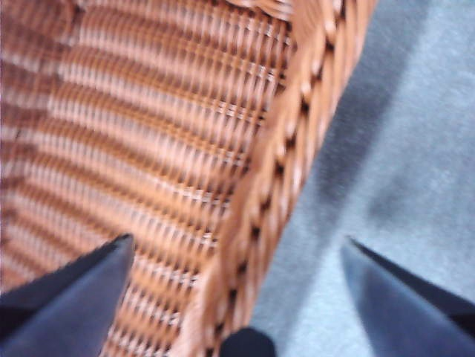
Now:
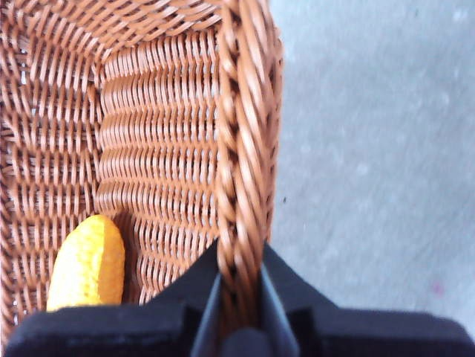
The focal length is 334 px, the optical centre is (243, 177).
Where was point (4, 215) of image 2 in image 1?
out of view
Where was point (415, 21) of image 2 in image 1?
out of view
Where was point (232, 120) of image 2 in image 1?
moved
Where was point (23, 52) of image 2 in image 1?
out of view
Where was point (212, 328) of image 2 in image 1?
on the gripper
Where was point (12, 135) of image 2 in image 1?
out of view
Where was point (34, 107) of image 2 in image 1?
out of view
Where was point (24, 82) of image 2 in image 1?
out of view
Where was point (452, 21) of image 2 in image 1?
out of view
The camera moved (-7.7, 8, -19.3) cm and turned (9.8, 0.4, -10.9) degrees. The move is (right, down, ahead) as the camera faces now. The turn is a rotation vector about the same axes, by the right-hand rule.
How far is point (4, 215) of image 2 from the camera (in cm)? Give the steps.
Same point in image 1: out of view, so can't triangulate
Depth by eye ≈ 19.8 cm
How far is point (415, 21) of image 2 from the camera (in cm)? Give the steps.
Same point in image 1: out of view, so can't triangulate
Depth by eye ≈ 35.3 cm
